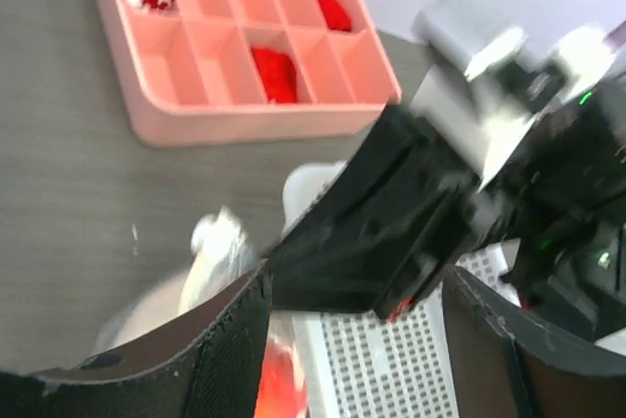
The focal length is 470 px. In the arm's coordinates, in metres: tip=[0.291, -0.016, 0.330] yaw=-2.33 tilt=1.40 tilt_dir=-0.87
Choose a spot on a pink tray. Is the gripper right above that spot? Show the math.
Pink tray: pixel (190, 81)
Spot straight below the gripper: (150, 386)
Gap right in the image ≈ -0.028 m (measured parallel to the ground, though from here the point appears right of the landing spot)
Gap up in the image ≈ 0.278 m
Image right, in the arm's axes = (cos(yaw), sin(yaw)) = (cos(-2.33), sin(-2.33)) = (-0.688, -0.725)
Image up, in the arm's axes = (-sin(yaw), cos(yaw)) = (0.725, -0.688)
Move = gap right * image right + gap up * image up = -0.028 * (-0.688, -0.725) + 0.278 * (0.725, -0.688) = (0.221, -0.171) m
New position = tip + move = (0.291, -0.016) + (0.221, -0.171) = (0.512, -0.187) m
Length of the move = sqrt(0.221^2 + (-0.171)^2) = 0.279 m
Lined up (within 0.02 m)? 0.279 >= 0.02, so no
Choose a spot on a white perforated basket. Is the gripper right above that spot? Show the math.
White perforated basket: pixel (383, 401)
Spot straight below the gripper: (150, 386)
Gap right in the image ≈ 0.232 m
Gap up in the image ≈ 0.001 m
Image right, in the arm's axes = (cos(yaw), sin(yaw)) = (cos(-2.33), sin(-2.33)) = (-0.688, -0.725)
Image up, in the arm's axes = (-sin(yaw), cos(yaw)) = (0.725, -0.688)
Move = gap right * image right + gap up * image up = 0.232 * (-0.688, -0.725) + 0.001 * (0.725, -0.688) = (-0.159, -0.169) m
New position = tip + move = (0.291, -0.016) + (-0.159, -0.169) = (0.132, -0.185) m
Length of the move = sqrt((-0.159)^2 + (-0.169)^2) = 0.232 m
Lined up (within 0.02 m)? 0.232 >= 0.02, so no
